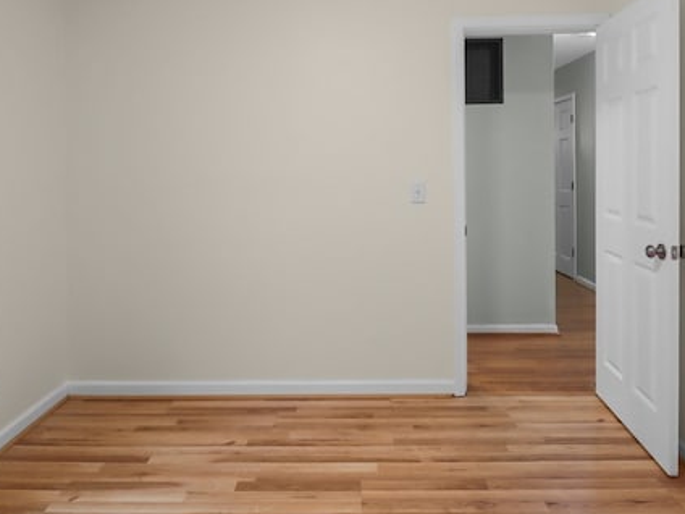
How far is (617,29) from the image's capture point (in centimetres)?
318

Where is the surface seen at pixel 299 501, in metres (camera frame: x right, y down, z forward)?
(-0.16, 0.93, 2.67)

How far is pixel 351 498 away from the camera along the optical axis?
2.68 metres

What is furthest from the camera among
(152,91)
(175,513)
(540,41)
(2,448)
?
(540,41)

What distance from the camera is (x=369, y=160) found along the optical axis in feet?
12.4

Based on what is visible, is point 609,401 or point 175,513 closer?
point 175,513

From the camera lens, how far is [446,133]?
3.73 metres

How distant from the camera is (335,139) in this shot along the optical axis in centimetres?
378

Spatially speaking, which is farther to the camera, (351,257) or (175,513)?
(351,257)

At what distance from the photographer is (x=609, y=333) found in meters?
3.50

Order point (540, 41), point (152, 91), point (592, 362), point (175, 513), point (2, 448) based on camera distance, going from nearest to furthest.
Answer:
point (175, 513) < point (2, 448) < point (152, 91) < point (592, 362) < point (540, 41)

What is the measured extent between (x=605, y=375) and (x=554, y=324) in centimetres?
181

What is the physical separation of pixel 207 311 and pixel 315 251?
0.70 metres

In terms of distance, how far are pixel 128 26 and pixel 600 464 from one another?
10.7 ft

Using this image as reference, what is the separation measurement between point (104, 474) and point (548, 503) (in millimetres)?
1809

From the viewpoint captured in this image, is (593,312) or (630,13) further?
(593,312)

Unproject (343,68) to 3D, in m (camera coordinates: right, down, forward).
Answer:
(0.01, -1.04, 3.74)

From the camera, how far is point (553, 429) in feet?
11.0

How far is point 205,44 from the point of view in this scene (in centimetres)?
376

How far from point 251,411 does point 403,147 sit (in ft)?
5.37

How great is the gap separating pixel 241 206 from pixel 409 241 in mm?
959

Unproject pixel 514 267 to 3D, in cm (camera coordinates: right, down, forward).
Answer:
(135, 8, 535)

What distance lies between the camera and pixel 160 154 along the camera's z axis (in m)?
3.83
